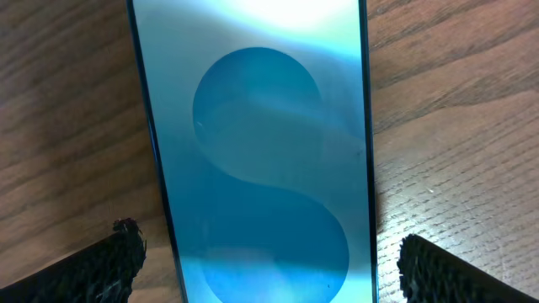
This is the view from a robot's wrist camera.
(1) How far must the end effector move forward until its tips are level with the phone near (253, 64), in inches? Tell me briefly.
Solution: The phone: 0.9 inches.
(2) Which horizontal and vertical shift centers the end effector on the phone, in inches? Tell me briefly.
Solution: Shift it 0.2 inches left and 2.3 inches up.
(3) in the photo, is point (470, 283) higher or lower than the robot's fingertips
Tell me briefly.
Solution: In the photo, point (470, 283) appears lower than the robot's fingertips.
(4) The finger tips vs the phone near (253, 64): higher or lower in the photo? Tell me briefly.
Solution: In the photo, the finger tips appear lower than the phone near (253, 64).
